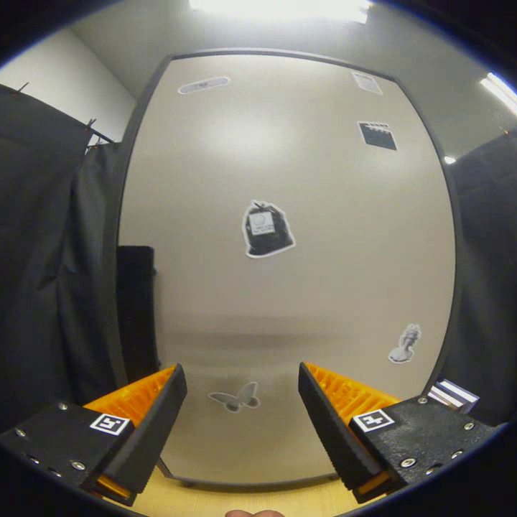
Query: If the black clapperboard sticker near x=374, y=130 were dragged vertically to the bottom of the photo, would the bottom-right quarter contain it?
Result: yes
Query: Suppose the black clapperboard sticker near x=374, y=130 gets towed away from the black bag-shaped sticker near x=269, y=239. Which side of the black clapperboard sticker near x=374, y=130 is at the front, right or left?
Result: right
Query: After a pan to centre the grey butterfly sticker near x=400, y=356 that stops halfway, on which side of centre does the grey butterfly sticker near x=400, y=356 remain, left or right?
Result: right
Query: Which side of the grey butterfly sticker near x=400, y=356 is the midpoint between the grey butterfly sticker near x=400, y=356 and the black bag-shaped sticker near x=269, y=239, right or left?
Result: left
Query: Which of the black bag-shaped sticker near x=269, y=239 or the black clapperboard sticker near x=374, y=130 would a wiper moving downward from the image's top border reach sooner?
Result: the black clapperboard sticker
Query: Reading the photo row by row from the bottom, which of the grey butterfly sticker near x=400, y=356 or the black bag-shaped sticker near x=269, y=239 would you reach first?
Result: the grey butterfly sticker
